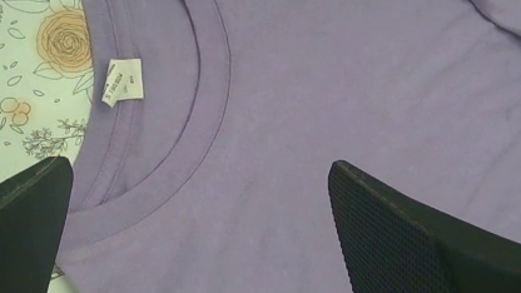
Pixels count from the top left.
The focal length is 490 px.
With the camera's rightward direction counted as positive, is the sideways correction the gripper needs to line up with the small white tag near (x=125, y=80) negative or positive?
Negative

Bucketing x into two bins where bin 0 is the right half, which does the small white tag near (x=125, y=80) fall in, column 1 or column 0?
Column 1

